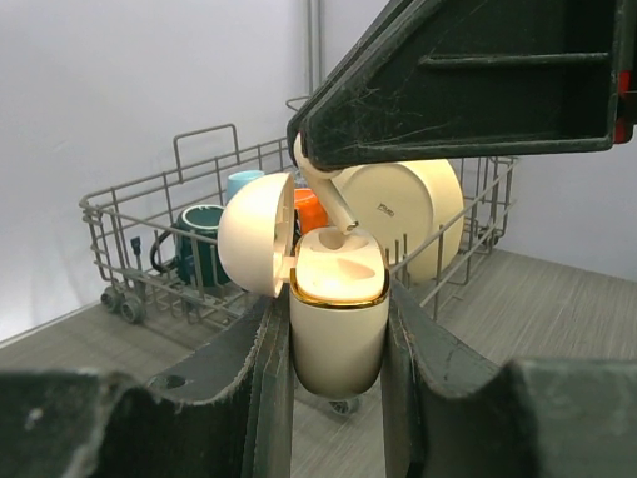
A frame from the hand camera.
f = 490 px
Q1. Work out whether the spot at (509, 116) or the spot at (230, 262) is the more distant one.
A1. the spot at (509, 116)

Q2. In this image, which is closer: the spot at (123, 130) or the spot at (541, 36)?
A2. the spot at (541, 36)

Q3. What's the range from the camera to the spot at (606, 40)? Round it.
A3. approximately 12 centimetres

Q4. farther from camera: the spot at (334, 1) or the spot at (509, 328)?
A4. the spot at (334, 1)

